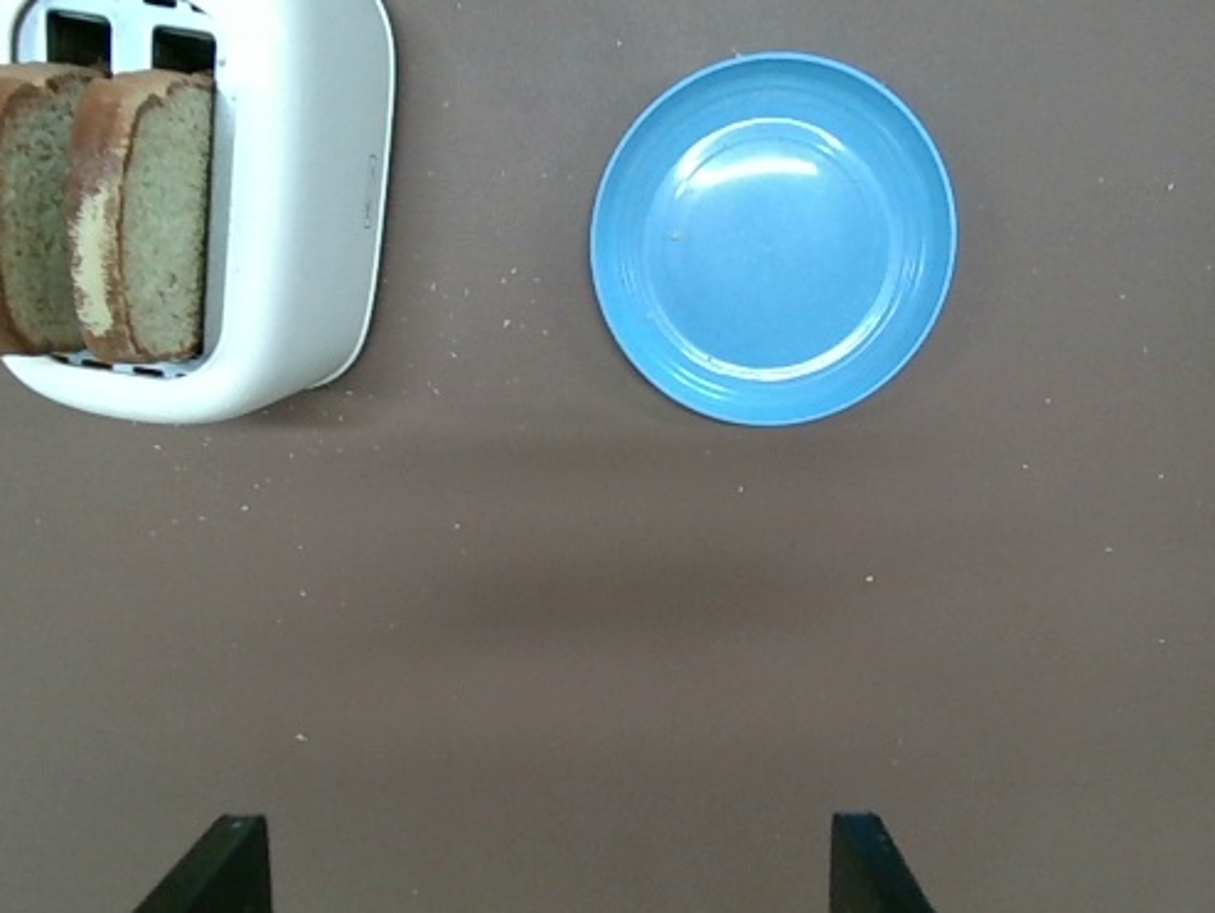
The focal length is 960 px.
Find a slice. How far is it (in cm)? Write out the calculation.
Location: (143, 124)
Edge pixels: (130, 361), (144, 71)
Size in pixels = √((144 - 130)² + (361 - 71)²) = 290 px
Real size ≈ 10.2 cm
Distance = focal length × real size / size in pixels = 960 × 10.2 / 290 = 33.8 cm
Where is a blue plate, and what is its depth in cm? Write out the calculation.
Location: (771, 247)
Edge pixels: (773, 55), (773, 424)
Size in pixels = 424 - 55 = 369 px
Real size ≈ 19.7 cm
Distance = focal length × real size / size in pixels = 960 × 19.7 / 369 = 51.3 cm
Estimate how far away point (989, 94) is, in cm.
52.0
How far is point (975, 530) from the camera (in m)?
0.583
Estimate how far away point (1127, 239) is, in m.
0.538
